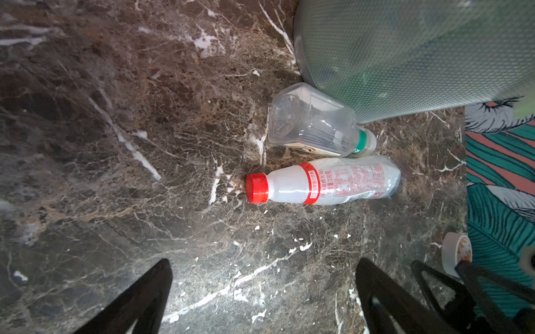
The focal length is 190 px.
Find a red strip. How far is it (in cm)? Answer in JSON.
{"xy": [315, 187], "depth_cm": 20.6}
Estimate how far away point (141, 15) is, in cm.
17.8
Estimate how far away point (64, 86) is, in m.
0.152
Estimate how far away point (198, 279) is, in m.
0.191
